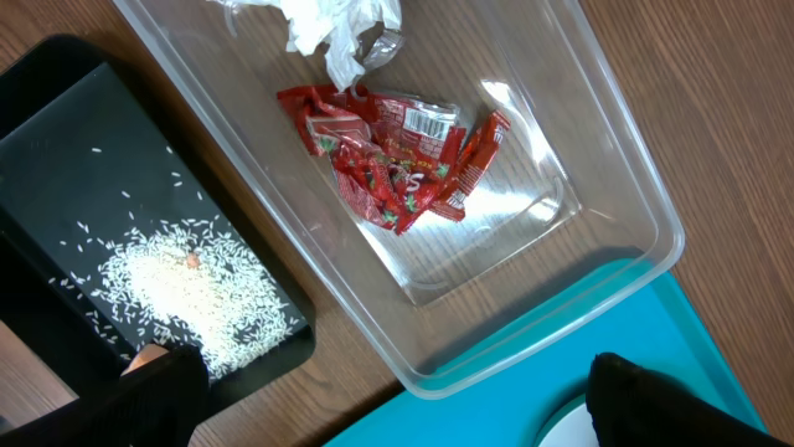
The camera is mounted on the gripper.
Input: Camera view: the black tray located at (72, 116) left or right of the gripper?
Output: left
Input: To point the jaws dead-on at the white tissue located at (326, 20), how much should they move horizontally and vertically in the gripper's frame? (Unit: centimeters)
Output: 4.1 to the left, then 7.6 up
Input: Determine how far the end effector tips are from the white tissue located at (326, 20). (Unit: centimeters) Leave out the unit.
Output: 21.3
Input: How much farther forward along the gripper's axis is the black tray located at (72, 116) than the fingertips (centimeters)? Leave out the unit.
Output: 22.6
